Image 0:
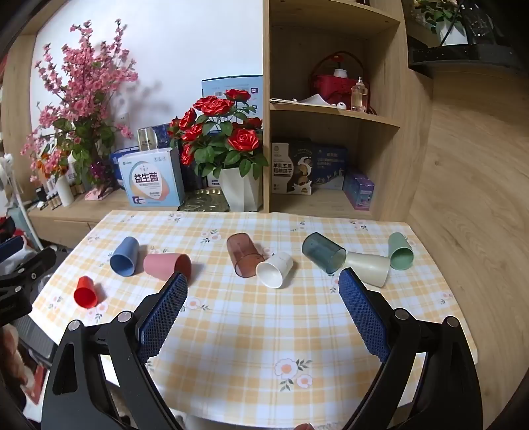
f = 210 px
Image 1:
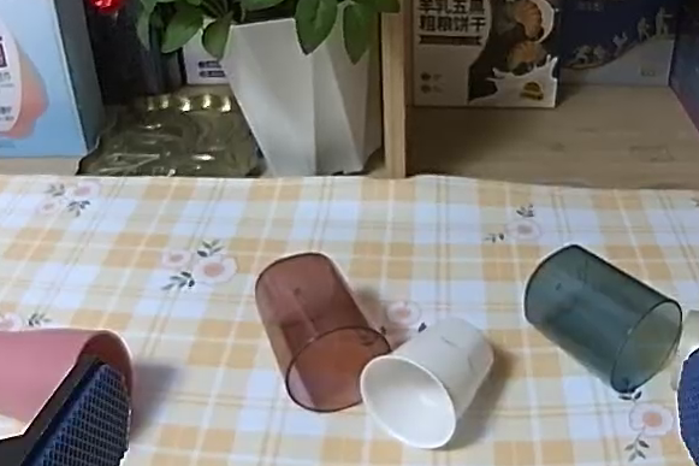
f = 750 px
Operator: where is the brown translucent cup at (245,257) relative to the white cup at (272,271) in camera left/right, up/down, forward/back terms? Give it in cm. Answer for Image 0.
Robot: left 5.9 cm, then up 3.2 cm, then back 1.0 cm
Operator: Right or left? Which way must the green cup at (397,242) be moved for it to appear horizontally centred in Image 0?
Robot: left
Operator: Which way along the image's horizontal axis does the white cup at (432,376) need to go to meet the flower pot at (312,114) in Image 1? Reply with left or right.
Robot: left
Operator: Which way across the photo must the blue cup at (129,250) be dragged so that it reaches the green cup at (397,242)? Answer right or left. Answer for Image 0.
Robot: right
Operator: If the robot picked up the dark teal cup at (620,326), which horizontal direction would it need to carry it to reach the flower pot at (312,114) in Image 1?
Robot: left
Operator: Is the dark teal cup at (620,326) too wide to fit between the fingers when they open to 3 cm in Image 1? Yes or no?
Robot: yes
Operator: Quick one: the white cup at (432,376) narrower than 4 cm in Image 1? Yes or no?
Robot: no
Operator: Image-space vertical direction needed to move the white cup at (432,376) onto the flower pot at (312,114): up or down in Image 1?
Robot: up
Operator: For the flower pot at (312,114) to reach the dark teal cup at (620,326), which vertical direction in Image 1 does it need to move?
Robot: down
